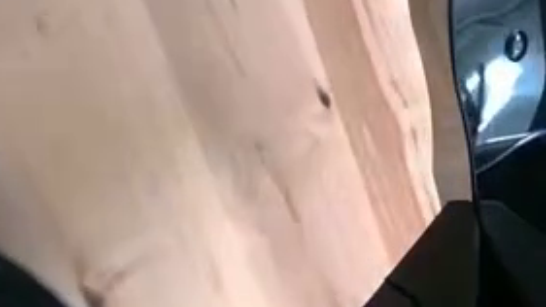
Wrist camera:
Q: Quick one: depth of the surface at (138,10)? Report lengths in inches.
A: 7.3 in
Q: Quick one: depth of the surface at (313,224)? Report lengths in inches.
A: 8.2 in
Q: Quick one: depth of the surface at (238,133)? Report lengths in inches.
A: 7.8 in
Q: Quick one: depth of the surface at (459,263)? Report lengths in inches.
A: 3.0 in
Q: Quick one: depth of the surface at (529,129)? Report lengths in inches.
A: 5.6 in
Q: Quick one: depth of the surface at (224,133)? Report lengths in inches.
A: 7.7 in
